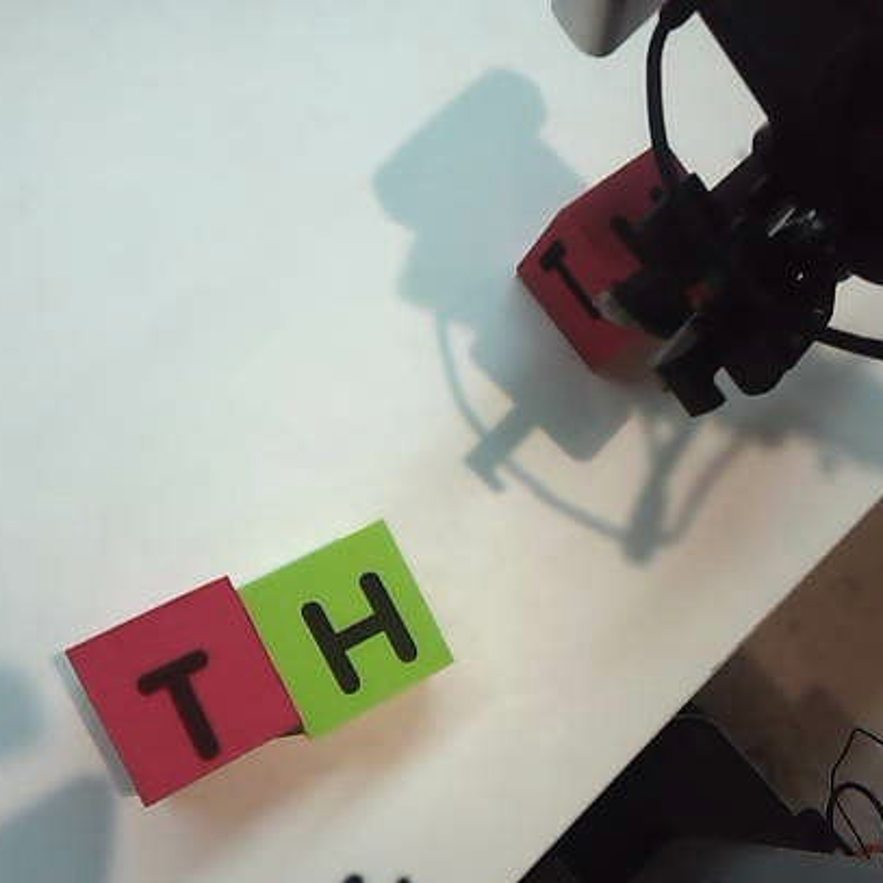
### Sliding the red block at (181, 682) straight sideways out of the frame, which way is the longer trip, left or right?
right

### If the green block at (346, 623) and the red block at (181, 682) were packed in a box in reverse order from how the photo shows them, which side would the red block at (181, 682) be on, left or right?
right

